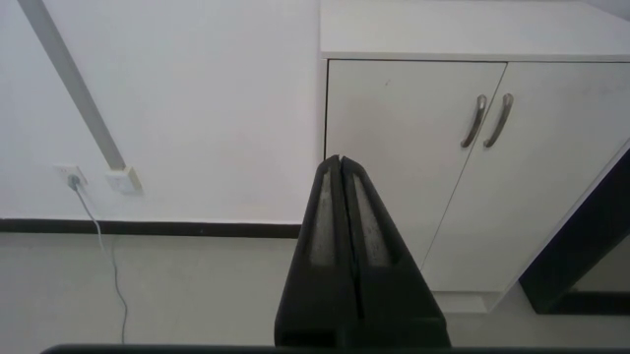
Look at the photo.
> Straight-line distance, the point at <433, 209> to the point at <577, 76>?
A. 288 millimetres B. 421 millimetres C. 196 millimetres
A
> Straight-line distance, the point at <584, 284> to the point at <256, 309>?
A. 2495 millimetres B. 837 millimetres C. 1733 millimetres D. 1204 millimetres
B
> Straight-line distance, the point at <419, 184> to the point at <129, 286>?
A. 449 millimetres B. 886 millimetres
B
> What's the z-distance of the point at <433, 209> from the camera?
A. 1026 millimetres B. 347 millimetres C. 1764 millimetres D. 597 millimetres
D
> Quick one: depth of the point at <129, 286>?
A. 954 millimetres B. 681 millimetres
A
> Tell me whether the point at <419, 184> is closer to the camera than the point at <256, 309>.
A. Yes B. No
A
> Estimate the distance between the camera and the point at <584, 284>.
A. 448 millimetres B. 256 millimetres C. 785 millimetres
C
